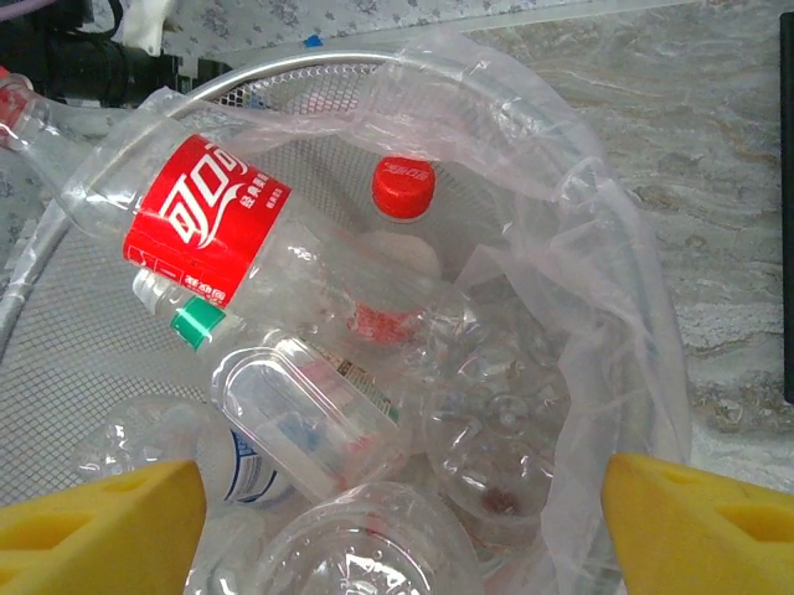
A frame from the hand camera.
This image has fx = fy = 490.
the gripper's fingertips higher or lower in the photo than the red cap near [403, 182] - Lower
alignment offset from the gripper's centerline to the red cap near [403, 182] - 0.2 cm right; 2.4 cm up
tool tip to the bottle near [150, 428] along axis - 9.0 cm
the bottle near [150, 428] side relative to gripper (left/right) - Left
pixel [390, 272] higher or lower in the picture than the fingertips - Higher
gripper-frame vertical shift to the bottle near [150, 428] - 6.3 cm down
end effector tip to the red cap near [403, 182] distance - 16.1 cm
